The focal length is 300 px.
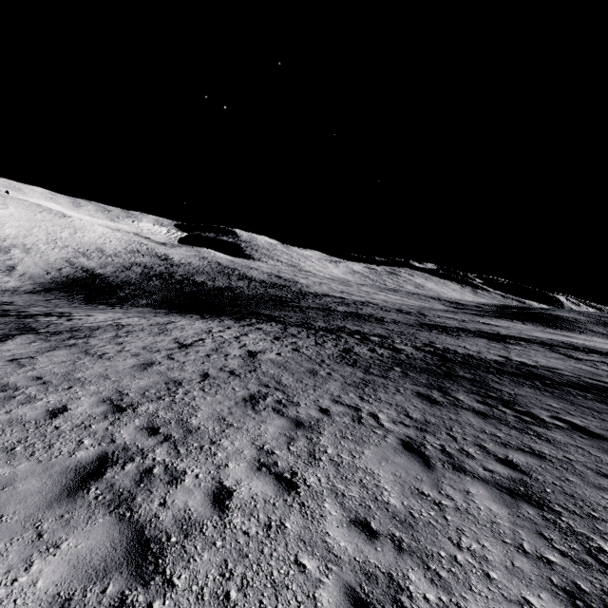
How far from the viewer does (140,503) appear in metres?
3.93

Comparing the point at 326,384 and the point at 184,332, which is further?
the point at 184,332

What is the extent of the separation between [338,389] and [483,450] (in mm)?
4446

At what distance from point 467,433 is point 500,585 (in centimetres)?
457

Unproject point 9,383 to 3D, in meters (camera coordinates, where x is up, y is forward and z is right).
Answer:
(-1.83, 7.01, -6.78)

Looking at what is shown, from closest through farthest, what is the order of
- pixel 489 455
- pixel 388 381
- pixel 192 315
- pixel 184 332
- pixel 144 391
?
pixel 489 455 → pixel 144 391 → pixel 388 381 → pixel 184 332 → pixel 192 315

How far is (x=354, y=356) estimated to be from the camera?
16.0 meters

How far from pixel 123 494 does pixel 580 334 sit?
6909 centimetres

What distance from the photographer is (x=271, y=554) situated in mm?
3473

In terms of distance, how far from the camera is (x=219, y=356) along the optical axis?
12695 millimetres

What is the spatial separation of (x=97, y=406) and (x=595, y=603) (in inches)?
330

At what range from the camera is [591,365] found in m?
17.8

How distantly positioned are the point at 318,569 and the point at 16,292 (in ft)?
228

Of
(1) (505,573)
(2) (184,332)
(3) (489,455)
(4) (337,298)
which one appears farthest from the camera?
(4) (337,298)

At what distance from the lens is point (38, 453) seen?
15.2ft

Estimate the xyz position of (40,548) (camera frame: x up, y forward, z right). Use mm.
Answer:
(-2518, 3129, -2713)

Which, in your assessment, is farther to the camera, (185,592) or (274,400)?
(274,400)

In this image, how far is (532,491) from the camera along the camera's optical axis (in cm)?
544

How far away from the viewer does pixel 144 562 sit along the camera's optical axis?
10.3 feet

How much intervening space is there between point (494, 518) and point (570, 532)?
1.07 metres

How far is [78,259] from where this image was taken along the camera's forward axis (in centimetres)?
7762

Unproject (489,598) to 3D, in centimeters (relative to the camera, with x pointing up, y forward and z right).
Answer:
(-320, 329, 201)

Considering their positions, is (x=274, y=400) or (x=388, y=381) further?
(x=388, y=381)
